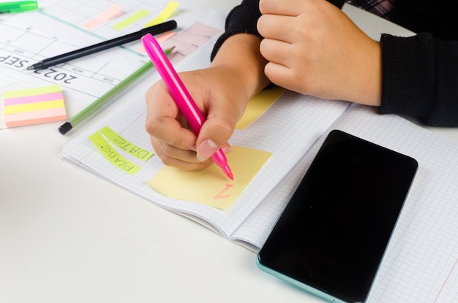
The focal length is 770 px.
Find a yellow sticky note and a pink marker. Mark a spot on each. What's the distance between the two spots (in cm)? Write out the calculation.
Yellow sticky note: at (212, 179), depth ≈ 66.4 cm
Pink marker: at (181, 95), depth ≈ 64.8 cm
Difference across the image ≈ 7.6 cm
Depth difference = 66.4 - 64.8 = 1.6 cm
Distance = sqrt(difference across the image^2 + depth difference^2) = sqrt(7.6^2 + 1.6^2) = 7.8 cm
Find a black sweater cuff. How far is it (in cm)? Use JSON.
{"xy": [408, 74], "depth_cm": 73.9}
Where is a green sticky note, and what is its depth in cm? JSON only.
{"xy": [126, 144], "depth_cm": 69.8}
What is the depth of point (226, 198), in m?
0.644
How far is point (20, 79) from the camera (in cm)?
75.6
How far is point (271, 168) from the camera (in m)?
0.671
